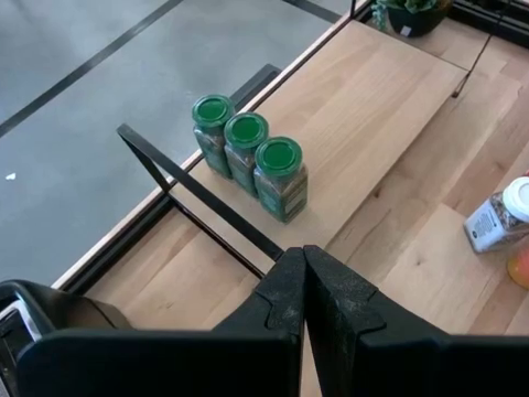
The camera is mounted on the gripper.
If the image were flipped vertically, which would be further left, the green-lidded jar at 281,170 or the white-capped jar at 519,207? -> The green-lidded jar.
To reach the white-capped jar at 519,207 from the image centre, should the gripper move away from or towards the image's left edge? -> Away from.
